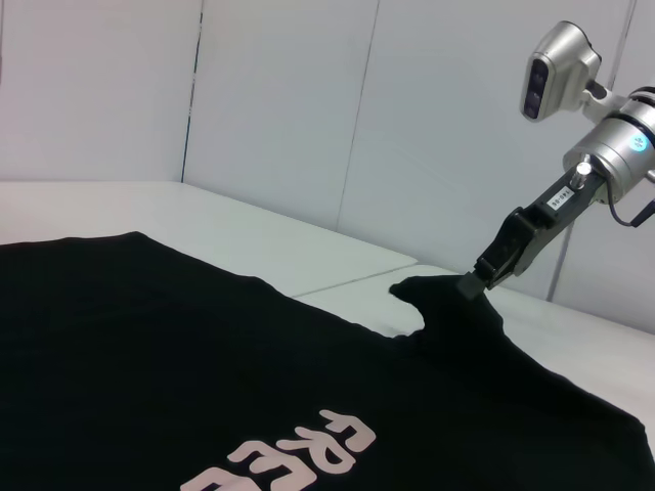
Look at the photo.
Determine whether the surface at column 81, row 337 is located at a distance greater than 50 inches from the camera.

No

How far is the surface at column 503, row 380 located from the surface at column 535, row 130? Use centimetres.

Around 46.5 centimetres, point to point.

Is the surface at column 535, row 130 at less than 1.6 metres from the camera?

Yes

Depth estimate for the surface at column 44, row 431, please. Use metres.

About 0.382 metres.

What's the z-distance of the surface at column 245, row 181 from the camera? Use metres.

Its depth is about 1.191 metres.

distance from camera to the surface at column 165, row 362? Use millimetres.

496 millimetres.

